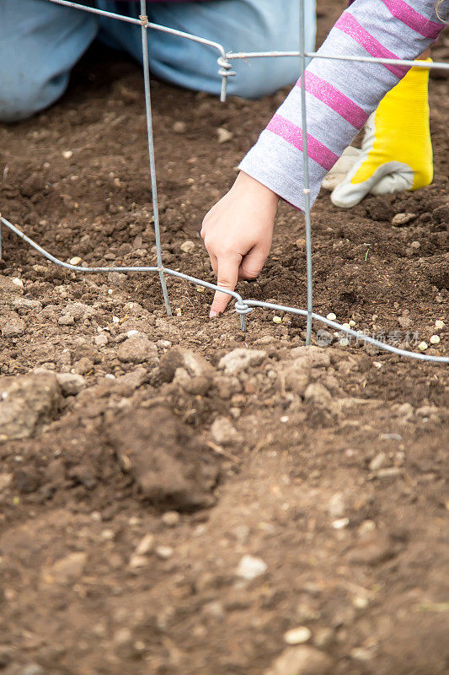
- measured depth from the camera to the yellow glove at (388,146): 81 centimetres
